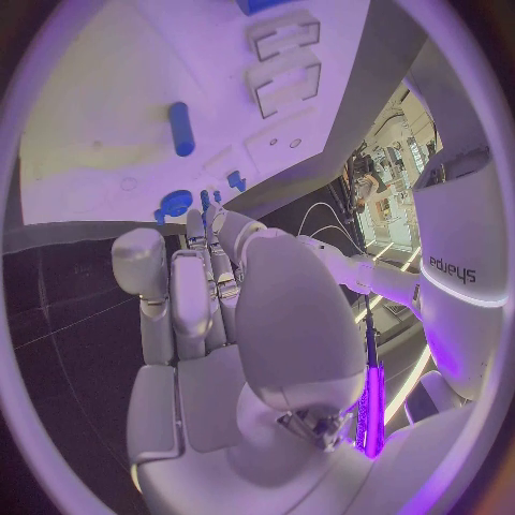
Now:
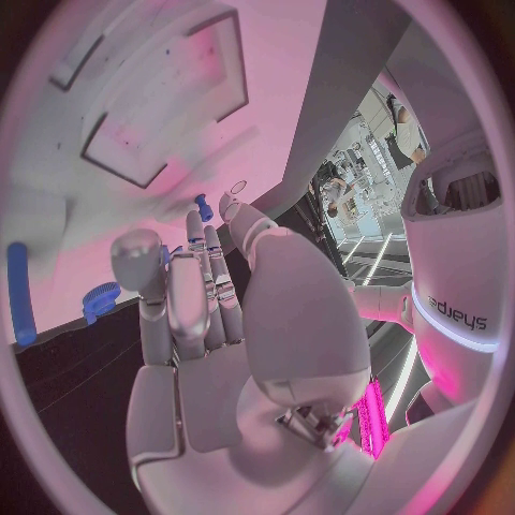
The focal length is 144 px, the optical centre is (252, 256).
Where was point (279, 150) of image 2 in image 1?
[324, 125]
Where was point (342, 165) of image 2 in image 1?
[381, 163]
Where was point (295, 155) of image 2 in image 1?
[335, 132]
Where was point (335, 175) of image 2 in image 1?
[371, 171]
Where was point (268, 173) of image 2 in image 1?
[314, 140]
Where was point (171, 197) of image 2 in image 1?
[259, 134]
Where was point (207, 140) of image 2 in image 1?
[289, 106]
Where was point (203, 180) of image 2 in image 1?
[279, 130]
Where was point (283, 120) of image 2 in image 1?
[329, 106]
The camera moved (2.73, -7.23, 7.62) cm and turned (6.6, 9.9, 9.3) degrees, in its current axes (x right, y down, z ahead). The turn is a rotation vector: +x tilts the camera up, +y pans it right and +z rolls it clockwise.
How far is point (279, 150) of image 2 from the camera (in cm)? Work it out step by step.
Match in image 1: (324, 125)
Lens distortion: too large to triangulate
Estimated depth: about 15.3 cm
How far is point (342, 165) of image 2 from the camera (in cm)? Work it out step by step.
Match in image 1: (381, 163)
Lens distortion: too large to triangulate
Estimated depth: about 248.0 cm
